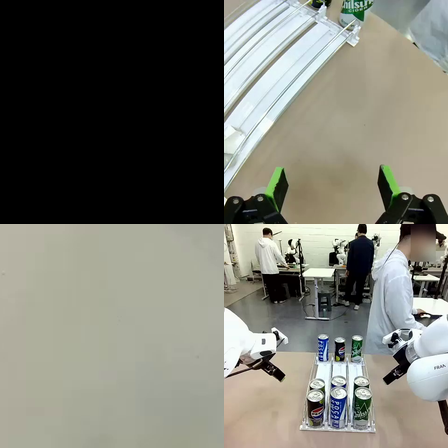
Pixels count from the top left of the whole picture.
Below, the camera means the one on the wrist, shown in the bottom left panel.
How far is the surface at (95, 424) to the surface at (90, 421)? 4 millimeters.
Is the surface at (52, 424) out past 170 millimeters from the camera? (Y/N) Y.
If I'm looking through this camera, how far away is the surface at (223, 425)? 234 millimeters.
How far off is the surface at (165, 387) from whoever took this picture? 244 millimeters.
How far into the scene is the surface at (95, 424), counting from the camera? 250 millimeters.
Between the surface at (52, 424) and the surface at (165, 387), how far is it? 75 millimeters.
